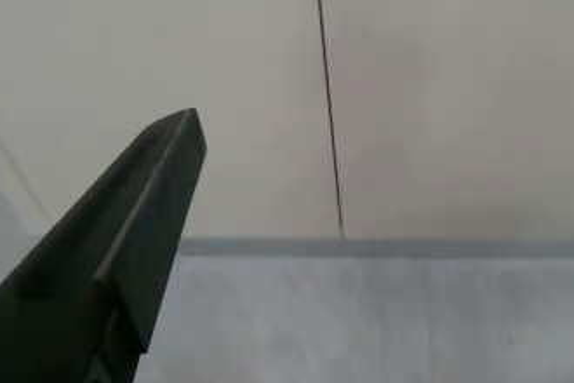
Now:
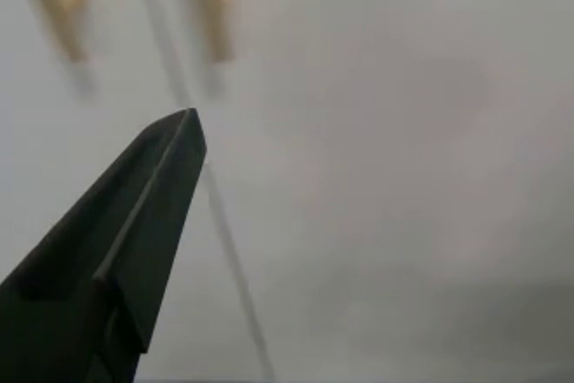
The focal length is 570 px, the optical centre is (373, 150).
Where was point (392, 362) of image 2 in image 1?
[441, 216]
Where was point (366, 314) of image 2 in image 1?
[427, 161]
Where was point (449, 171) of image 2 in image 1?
[504, 19]
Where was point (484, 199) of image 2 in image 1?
[527, 45]
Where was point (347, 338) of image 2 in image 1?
[409, 188]
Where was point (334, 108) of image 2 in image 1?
out of view
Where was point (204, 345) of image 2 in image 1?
[294, 197]
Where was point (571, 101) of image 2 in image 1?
out of view
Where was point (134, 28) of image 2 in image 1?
out of view
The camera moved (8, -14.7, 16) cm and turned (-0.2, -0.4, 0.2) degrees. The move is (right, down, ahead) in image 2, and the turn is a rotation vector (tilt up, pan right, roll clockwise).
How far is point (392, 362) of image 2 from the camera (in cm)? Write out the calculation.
Match in image 1: (441, 216)
Lens distortion: small
Corrected for the turn = (441, 216) rotated by (0.2, 0.4, -0.2) degrees = (445, 214)
Shift in y = 214 - 362 = -148 px
Pixels from centre = 214 - 150 = 64 px
Depth = (focal length * move down - pixels from centre * move ahead) / shift = (570 * (-14.7) - 64 * 16) / (-148) = (-8379 - 1024) / (-148) = -9403 / (-148) = 63.5 cm
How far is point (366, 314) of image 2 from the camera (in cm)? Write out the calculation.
Match in image 1: (427, 161)
Lens distortion: small
Corrected for the turn = (427, 161) rotated by (0.2, 0.4, -0.2) degrees = (431, 159)
Shift in y = 159 - 314 = -155 px
Pixels from centre = 159 - 150 = 9 px
Depth = (focal length * move down - pixels from centre * move ahead) / shift = (570 * (-14.7) - 9 * 16) / (-155) = (-8379 - 144) / (-155) = -8523 / (-155) = 55.0 cm
